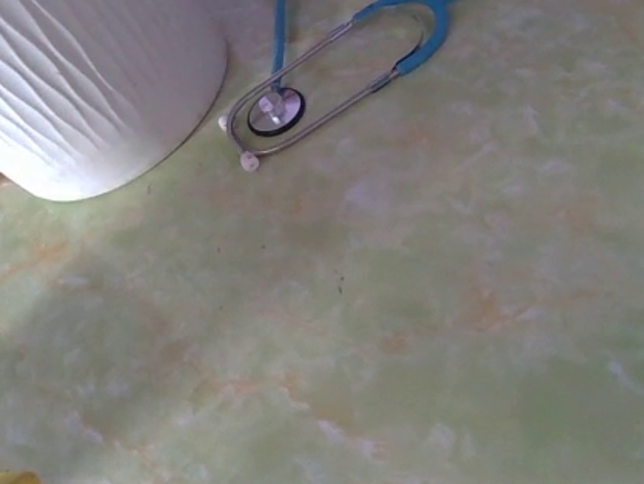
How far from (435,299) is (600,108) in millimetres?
154

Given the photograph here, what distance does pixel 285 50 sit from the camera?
492mm

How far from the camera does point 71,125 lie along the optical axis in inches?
16.33

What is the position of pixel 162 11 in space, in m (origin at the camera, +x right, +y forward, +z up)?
(-0.108, 0.410, 0.156)

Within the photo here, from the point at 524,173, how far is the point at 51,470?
1.091ft

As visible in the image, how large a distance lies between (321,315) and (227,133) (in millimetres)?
171

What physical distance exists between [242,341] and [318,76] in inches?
8.52

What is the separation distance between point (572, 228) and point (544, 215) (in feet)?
0.057

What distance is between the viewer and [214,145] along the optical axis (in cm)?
46.0

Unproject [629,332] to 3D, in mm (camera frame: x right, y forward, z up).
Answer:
(147, 281, -43)

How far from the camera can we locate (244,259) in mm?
391

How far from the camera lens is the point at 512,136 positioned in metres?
0.366

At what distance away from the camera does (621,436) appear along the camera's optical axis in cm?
25.9

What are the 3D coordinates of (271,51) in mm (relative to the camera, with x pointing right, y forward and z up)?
(-41, 496, 155)

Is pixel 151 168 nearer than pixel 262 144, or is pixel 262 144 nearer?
pixel 262 144

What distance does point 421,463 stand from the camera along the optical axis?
0.284 metres

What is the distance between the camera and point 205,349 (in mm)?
364

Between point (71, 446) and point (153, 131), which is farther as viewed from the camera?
point (153, 131)

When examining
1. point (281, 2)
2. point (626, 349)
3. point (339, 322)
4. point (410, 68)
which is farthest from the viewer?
point (281, 2)

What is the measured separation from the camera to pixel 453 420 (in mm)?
290

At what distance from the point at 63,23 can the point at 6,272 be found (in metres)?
0.208

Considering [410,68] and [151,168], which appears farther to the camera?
[151,168]

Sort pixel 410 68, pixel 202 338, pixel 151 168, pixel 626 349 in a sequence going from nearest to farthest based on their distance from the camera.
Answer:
pixel 626 349 < pixel 202 338 < pixel 410 68 < pixel 151 168
